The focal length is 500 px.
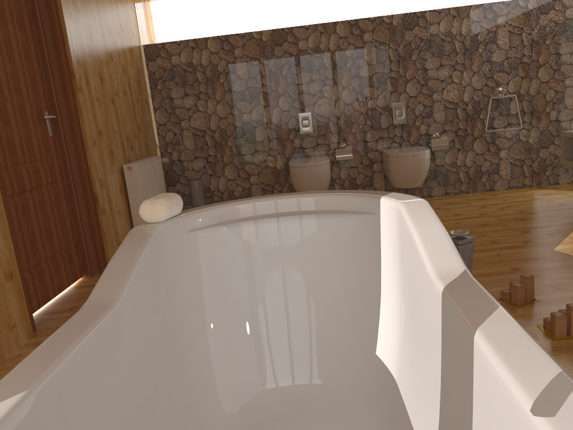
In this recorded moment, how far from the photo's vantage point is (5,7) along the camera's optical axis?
2817 mm

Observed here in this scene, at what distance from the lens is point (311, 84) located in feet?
15.2

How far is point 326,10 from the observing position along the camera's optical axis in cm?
449

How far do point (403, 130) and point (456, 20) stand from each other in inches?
41.8

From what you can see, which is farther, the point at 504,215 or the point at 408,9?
the point at 408,9

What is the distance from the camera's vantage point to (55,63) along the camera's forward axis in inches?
124

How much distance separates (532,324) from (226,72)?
3512mm

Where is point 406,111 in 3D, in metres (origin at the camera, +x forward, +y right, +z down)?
(4.64, 1.12, -0.97)

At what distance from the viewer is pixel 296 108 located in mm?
4681

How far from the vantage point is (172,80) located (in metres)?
4.67

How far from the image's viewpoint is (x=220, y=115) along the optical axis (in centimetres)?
472

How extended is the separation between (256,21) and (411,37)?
1.42 meters

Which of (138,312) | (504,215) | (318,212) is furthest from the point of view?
(504,215)

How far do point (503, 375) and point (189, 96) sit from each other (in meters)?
4.40

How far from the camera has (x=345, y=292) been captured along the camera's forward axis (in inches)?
64.9

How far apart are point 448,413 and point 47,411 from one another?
2.39 ft

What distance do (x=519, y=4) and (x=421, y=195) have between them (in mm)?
1885

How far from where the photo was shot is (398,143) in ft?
15.5

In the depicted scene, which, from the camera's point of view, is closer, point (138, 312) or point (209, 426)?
point (138, 312)

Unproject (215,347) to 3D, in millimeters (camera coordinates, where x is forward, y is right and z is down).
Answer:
(1601, -228, 429)

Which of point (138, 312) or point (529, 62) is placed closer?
point (138, 312)

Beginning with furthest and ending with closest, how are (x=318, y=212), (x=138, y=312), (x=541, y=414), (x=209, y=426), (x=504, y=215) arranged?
(x=504, y=215) → (x=318, y=212) → (x=209, y=426) → (x=138, y=312) → (x=541, y=414)

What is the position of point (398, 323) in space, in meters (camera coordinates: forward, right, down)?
(1.45, 0.33, 0.32)
